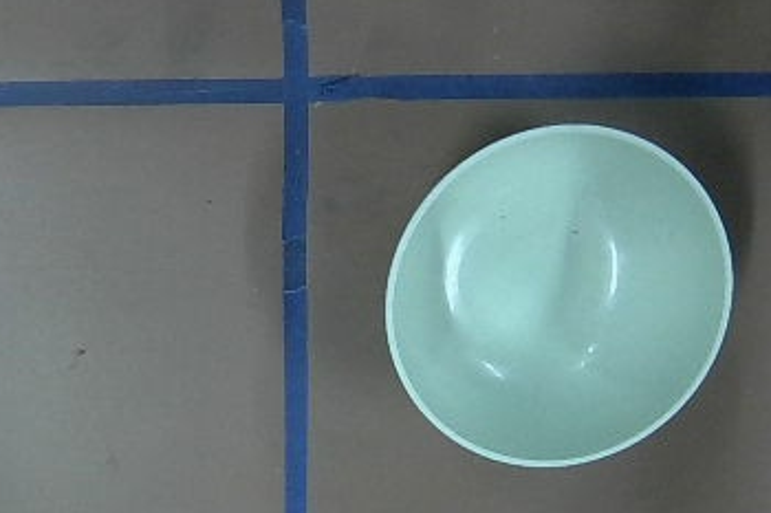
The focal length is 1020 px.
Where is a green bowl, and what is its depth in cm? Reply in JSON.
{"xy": [558, 298], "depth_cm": 44.7}
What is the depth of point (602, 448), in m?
0.414
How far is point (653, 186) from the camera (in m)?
0.400
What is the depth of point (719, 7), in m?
0.420
